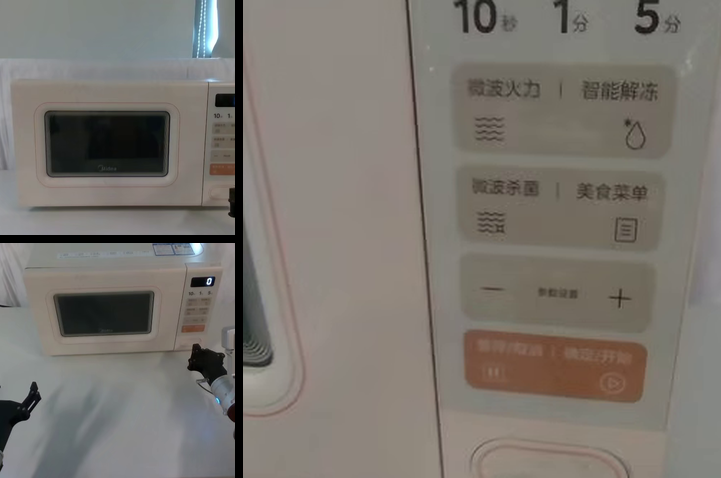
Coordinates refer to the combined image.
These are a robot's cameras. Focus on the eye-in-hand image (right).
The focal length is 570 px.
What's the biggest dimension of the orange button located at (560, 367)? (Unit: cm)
5.8 centimeters
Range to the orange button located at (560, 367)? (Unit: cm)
18.2 centimeters
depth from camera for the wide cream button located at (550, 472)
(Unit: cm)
20.4 centimeters
